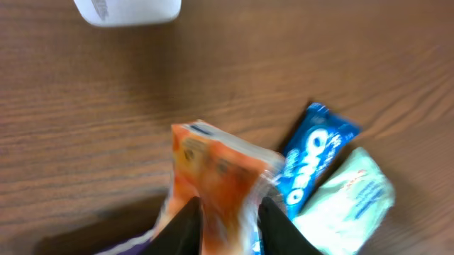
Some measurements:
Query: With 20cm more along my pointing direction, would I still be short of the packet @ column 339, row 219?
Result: No.
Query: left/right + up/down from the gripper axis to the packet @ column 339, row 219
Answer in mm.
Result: Right by 125mm, down by 133mm.
